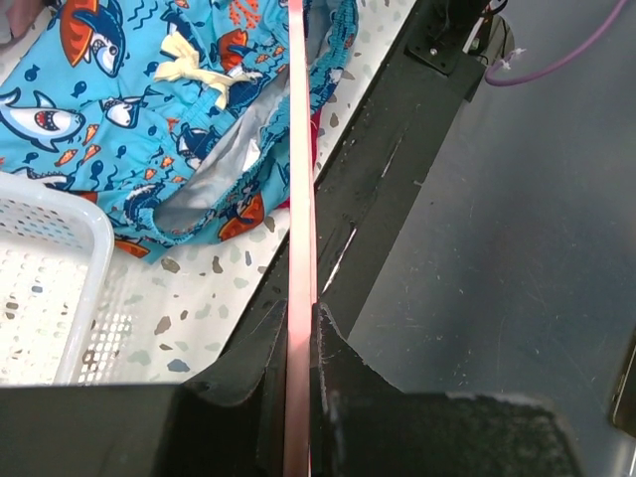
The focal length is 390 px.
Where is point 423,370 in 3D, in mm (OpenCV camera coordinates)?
(113, 146, 440)

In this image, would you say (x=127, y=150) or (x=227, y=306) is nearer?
(x=127, y=150)

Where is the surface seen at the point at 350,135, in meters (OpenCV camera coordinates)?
(0.032, -0.130, 0.476)

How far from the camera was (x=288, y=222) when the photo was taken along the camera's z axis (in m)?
0.441

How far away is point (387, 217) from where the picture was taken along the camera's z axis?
46.4cm

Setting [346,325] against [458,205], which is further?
[458,205]

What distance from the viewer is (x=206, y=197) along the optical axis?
389 millimetres

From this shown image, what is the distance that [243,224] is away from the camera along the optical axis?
1.349 ft

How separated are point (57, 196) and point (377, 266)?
31.6 centimetres

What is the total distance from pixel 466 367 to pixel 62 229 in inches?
17.42

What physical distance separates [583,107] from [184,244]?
22.99 inches

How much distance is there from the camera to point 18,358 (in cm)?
35.9

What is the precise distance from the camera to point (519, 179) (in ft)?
1.684

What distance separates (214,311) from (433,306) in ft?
0.820

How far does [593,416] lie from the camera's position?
476 mm

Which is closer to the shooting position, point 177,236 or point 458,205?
point 177,236

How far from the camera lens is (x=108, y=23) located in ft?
1.219
